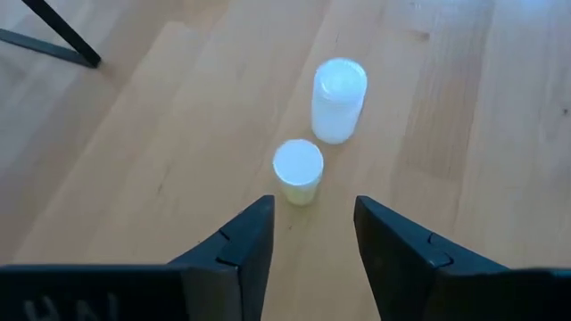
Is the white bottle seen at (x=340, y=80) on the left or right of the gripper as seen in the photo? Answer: right
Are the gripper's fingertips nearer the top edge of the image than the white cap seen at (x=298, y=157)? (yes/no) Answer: no
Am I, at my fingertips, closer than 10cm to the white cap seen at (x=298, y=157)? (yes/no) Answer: yes
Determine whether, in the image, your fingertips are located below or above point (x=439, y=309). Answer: above
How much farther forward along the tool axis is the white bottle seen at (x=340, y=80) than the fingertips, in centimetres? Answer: ~7.9cm
